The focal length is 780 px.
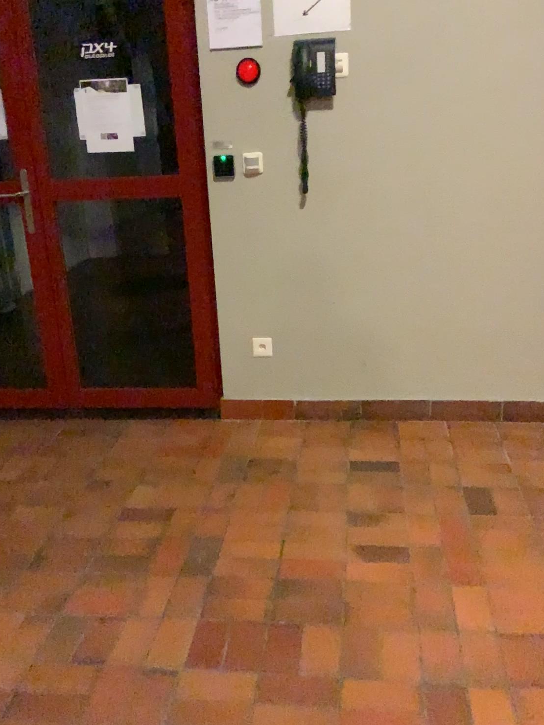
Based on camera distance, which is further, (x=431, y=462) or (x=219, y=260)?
(x=219, y=260)

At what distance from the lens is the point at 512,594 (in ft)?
7.41

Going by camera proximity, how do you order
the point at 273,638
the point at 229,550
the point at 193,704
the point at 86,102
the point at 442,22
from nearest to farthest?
the point at 193,704, the point at 273,638, the point at 229,550, the point at 442,22, the point at 86,102

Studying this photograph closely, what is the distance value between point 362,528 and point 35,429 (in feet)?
5.65

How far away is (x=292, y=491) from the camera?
9.54 feet

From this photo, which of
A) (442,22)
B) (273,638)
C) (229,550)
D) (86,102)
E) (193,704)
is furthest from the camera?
(86,102)

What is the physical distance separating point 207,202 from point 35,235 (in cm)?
85

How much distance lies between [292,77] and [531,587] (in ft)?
6.75

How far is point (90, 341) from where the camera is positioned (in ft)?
15.1

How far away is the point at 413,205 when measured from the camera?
3.17 m

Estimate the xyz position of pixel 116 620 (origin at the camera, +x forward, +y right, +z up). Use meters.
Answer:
(2.22, -0.44, -0.74)

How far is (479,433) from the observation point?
3284 mm

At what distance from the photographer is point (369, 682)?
1.95m

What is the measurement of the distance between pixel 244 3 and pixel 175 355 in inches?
79.6

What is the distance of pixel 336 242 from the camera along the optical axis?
10.7 feet

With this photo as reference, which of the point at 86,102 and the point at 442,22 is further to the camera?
the point at 86,102

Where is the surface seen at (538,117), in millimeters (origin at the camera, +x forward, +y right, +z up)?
(3006, 1029, 947)

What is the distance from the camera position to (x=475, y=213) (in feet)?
10.3

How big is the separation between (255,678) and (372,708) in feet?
0.99

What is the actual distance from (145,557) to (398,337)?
1483 mm

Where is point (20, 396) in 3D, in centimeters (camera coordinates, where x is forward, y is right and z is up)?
(385, -125, -17)

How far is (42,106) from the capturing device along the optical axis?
3357mm

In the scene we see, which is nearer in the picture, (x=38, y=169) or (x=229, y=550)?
(x=229, y=550)
